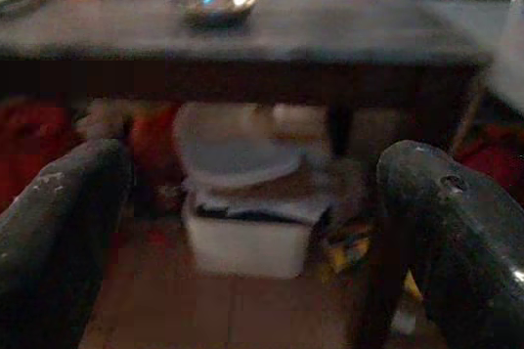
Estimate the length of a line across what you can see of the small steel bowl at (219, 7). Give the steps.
Real size ≈ 10.4 cm
Edge pixels: (181, 9), (253, 6)
Apparent size = √((253 - 181)² + (9 - 6)²) = 72 px
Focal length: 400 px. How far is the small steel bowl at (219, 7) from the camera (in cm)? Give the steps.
Distance from the camera = focal length · real size / apparent size = 400 · 10.4 / 72 = 57.8 cm
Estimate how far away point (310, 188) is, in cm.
93.3
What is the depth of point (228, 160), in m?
0.969
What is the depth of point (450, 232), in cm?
6.9
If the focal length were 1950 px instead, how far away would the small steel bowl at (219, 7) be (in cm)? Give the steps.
Distance from the camera = focal length · real size / apparent size = 1950 · 10.4 / 72 = 281.7 cm
